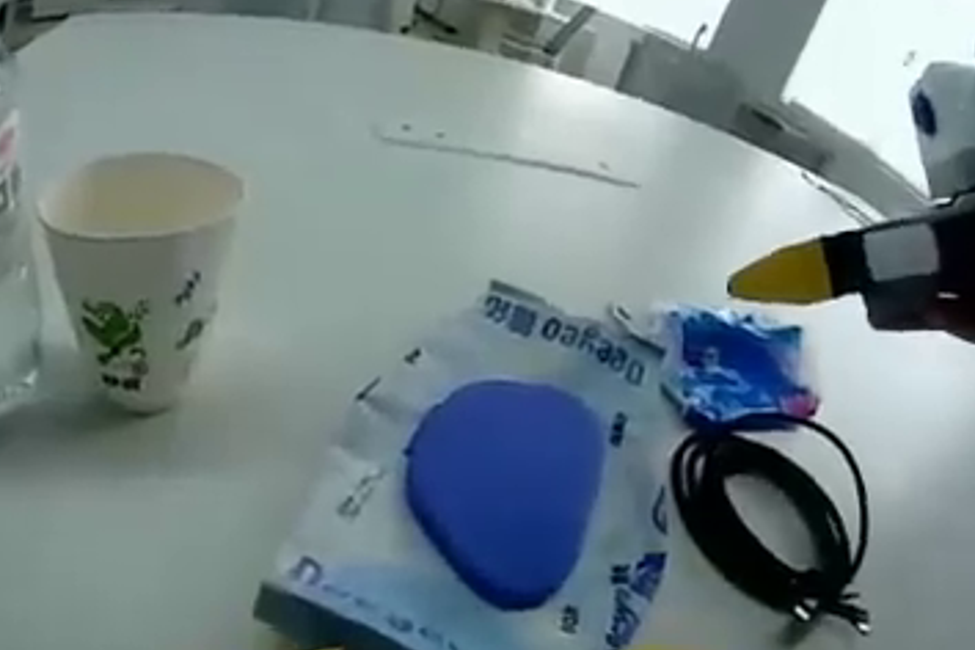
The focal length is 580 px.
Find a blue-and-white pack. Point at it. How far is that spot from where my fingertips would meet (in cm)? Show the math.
Where the fingertips would meet: pixel (469, 629), depth ~ 12.4 cm
Blue-and-white pack: pixel (362, 585), depth ~ 16.1 cm
Ahead = object depth - fingertip depth = 16.1 - 12.4 = 3.7 cm
Right of the fingertips ~ -3.2 cm
Down from the fingertips ~ 0.2 cm
Total distance = sqrt(ahead**2 + right**2 + down**2) = sqrt(3.7**2 + (-3.2)**2 + 0.2**2) = 4.9 cm
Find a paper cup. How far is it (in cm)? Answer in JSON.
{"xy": [136, 216], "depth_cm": 18.2}
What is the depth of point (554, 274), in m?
0.374
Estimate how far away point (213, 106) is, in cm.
43.1
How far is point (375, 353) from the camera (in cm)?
26.1
